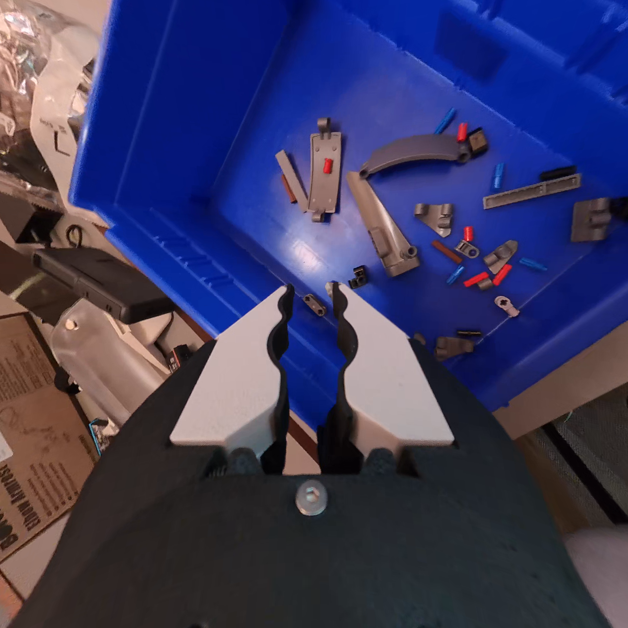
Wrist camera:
The camera is separated from the blue bin at (190,142) by 0.201 m.
From the camera's viewpoint, the farther of the spot at pixel (449,320) and the spot at pixel (157,310) is the spot at pixel (157,310).
Relative to the camera, the spot at pixel (482,313) sits at a depth of 0.196 m.
The depth at the spot at pixel (550,362) is 0.148 m.
The spot at pixel (291,116) is at a depth of 0.208 m.
